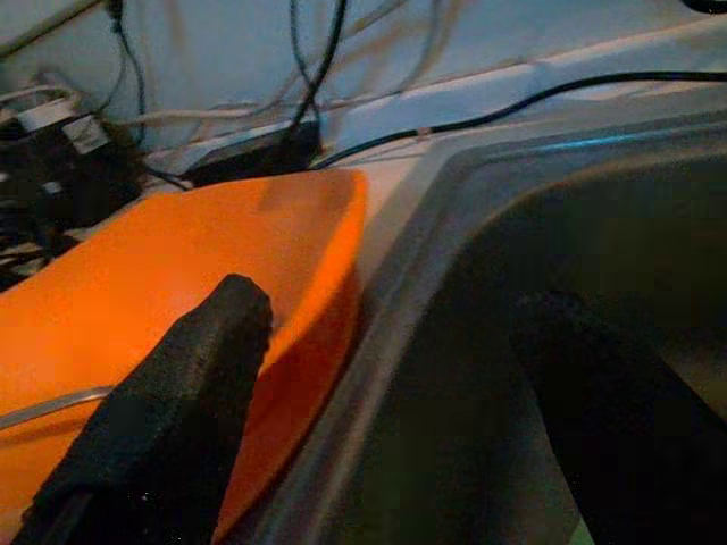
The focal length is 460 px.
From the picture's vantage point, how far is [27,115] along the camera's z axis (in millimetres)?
485

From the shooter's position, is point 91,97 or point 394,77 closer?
point 394,77

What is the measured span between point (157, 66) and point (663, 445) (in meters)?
0.542

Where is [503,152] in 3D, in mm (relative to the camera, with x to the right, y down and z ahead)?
(93, -75, 300)

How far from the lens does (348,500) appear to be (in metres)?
0.140

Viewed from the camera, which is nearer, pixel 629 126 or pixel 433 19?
pixel 629 126

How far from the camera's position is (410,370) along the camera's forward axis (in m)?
0.182

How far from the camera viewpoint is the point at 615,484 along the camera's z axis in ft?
0.223

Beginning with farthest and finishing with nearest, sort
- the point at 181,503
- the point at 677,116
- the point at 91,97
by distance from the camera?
the point at 91,97 > the point at 677,116 > the point at 181,503

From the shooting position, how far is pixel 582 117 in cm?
30.9

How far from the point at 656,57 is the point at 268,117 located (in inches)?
12.81

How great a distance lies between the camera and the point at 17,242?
0.457 meters

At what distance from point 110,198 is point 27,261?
0.426ft

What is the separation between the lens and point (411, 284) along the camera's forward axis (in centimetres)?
21.3

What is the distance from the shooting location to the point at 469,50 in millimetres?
352

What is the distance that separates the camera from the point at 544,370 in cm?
8.7

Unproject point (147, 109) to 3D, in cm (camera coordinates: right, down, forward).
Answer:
(-25.1, -18.1, 52.1)

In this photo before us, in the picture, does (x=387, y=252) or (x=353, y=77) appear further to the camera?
(x=353, y=77)

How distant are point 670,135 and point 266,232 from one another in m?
0.227

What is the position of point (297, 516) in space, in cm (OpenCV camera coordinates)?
(-1.9, 7.4, 13.2)

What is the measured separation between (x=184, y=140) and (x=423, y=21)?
305 millimetres

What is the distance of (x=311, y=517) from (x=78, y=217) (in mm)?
487

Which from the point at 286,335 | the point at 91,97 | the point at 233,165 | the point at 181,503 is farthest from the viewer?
the point at 91,97
